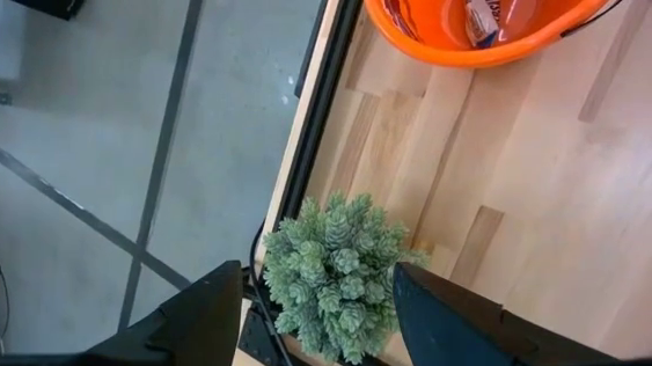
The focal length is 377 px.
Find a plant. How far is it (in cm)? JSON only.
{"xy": [335, 275], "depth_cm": 31.9}
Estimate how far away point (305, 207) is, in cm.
35.8
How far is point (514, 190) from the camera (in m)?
0.352
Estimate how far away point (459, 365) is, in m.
0.074
